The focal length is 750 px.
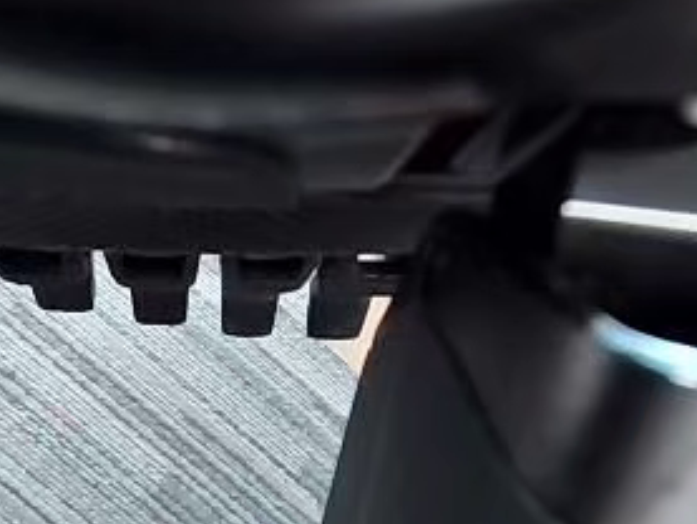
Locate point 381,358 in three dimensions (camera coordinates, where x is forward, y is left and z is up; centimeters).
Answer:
(7.1, -0.3, -0.9)

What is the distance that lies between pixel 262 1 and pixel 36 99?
1.5cm

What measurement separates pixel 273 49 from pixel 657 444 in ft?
0.106

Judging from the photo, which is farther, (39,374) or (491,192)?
(39,374)

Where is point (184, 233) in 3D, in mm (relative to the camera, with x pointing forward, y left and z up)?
(81, 18, 3)

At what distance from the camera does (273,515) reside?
0.513 m

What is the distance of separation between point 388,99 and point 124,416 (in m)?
0.481

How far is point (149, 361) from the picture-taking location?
1.672 feet

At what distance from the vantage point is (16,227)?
3.08 inches

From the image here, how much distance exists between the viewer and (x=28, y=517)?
0.442m

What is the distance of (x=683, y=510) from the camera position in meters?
0.046

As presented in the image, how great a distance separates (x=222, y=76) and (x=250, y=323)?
92 mm

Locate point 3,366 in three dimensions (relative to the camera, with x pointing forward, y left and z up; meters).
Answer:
(0.466, 0.230, -0.068)

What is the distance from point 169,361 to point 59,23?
1.616 feet

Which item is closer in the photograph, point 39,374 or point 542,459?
point 542,459

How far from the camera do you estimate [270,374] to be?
0.548 metres

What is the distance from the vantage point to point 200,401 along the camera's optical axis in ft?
1.694

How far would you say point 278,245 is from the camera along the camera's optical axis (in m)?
0.082

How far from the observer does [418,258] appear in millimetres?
68

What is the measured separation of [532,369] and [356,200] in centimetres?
2.6

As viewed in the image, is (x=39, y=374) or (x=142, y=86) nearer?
(x=142, y=86)
